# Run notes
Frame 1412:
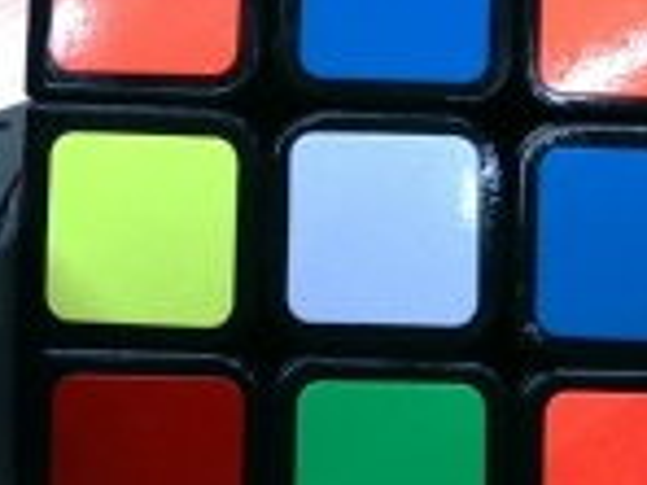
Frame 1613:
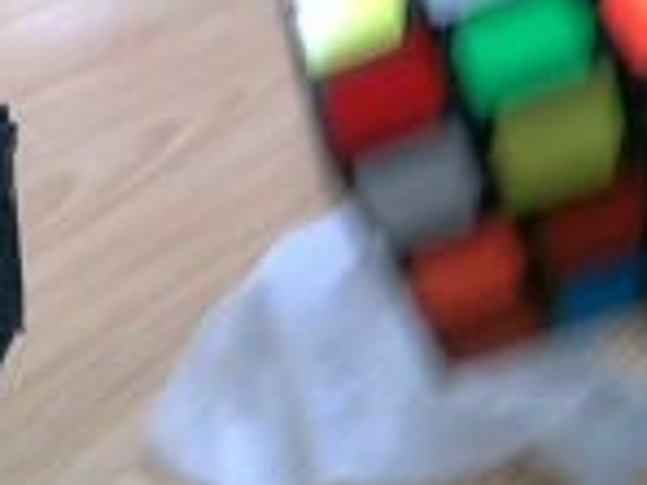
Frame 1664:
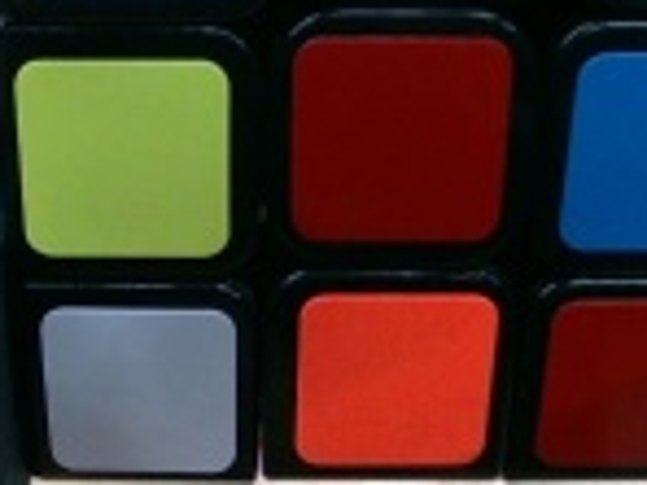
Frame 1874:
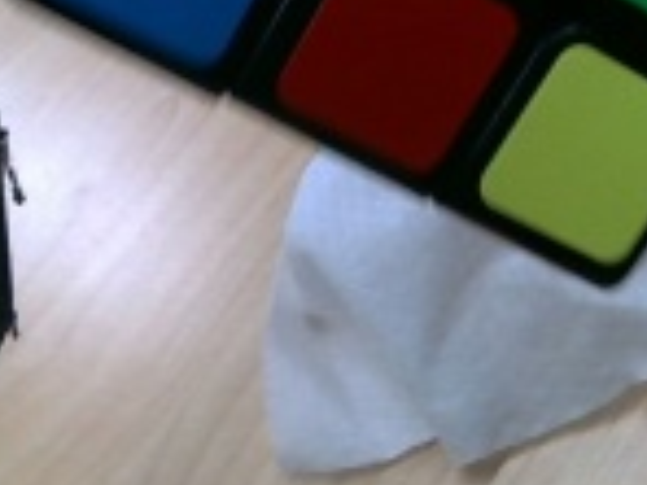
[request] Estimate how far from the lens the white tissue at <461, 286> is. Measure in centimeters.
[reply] 21.4 cm.
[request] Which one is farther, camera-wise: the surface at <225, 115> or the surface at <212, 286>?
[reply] The surface at <225, 115>.
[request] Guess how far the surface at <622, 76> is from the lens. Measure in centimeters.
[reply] 10.7 cm.
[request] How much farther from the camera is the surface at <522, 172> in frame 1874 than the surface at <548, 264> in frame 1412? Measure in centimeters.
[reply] 3.0 cm.
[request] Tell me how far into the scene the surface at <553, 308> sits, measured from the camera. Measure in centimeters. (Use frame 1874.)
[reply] 20.3 cm.
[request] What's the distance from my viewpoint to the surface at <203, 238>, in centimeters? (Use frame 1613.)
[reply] 30.7 cm.
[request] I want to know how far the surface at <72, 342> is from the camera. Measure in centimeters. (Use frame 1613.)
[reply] 26.6 cm.
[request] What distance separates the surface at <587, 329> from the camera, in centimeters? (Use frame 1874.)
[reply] 19.6 cm.
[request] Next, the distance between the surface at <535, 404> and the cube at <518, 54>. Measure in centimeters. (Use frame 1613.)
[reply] 14.3 cm.
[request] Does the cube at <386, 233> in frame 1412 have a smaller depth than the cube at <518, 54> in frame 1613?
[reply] Yep.
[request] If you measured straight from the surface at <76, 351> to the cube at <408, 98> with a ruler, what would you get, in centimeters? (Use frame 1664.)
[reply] 3.6 cm.
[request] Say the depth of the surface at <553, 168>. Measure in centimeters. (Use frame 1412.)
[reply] 8.1 cm.
